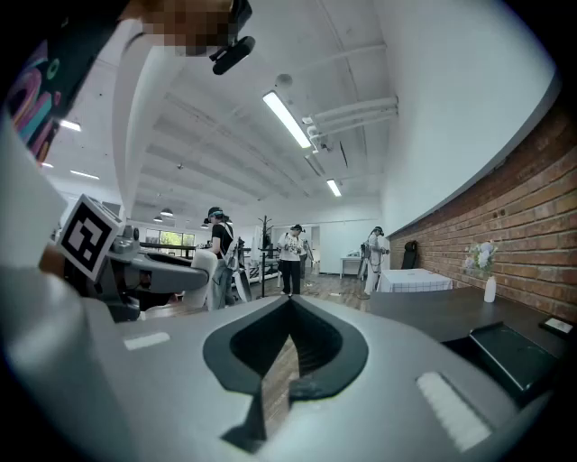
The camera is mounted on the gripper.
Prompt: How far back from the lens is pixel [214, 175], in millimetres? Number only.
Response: 3486

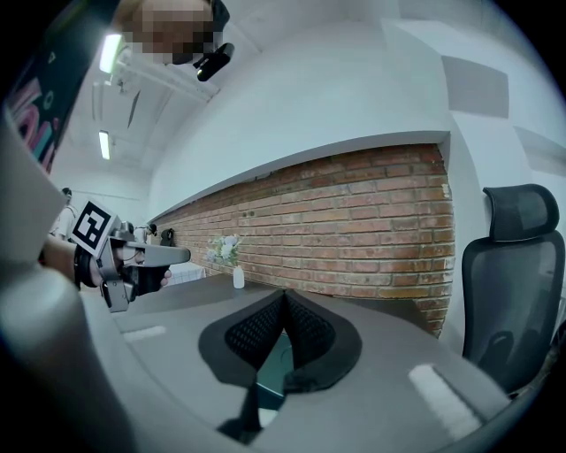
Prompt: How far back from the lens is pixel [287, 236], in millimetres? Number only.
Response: 710

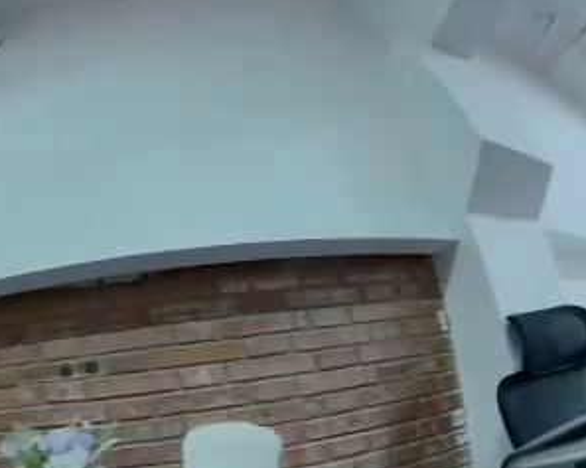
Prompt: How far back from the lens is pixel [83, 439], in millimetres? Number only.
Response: 338

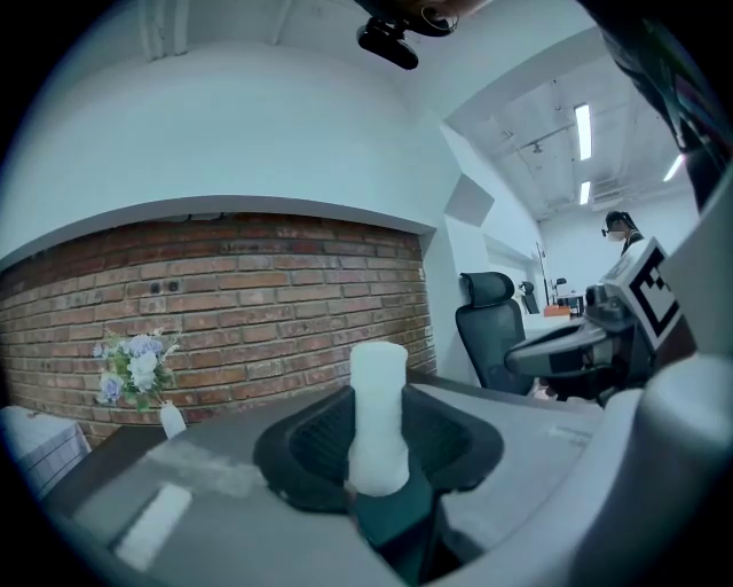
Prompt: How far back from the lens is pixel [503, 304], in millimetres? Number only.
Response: 704

